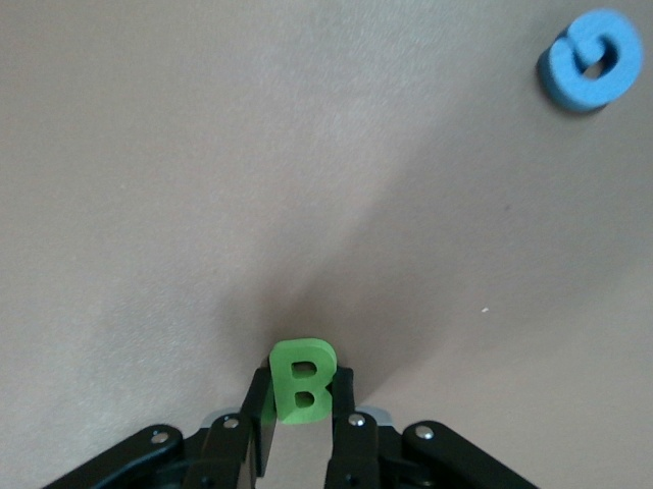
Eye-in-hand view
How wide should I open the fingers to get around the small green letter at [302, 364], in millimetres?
22 millimetres.

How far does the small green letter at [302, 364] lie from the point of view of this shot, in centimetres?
15.3 centimetres.

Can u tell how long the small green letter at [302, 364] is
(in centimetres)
3.2 centimetres.

